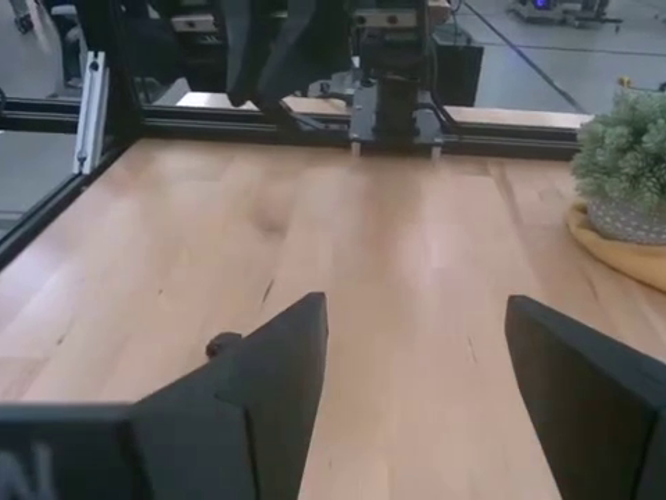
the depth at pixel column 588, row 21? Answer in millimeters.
It's roughly 4918 mm from the lens.

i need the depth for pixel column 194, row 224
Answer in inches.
Approximately 18.4 in.

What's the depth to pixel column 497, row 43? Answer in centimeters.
That's 448.9 cm.

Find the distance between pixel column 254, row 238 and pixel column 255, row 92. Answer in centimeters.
Roughly 20.6 cm.

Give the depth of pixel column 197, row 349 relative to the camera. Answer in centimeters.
Looks like 33.8 cm.

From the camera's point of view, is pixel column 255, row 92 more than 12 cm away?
yes

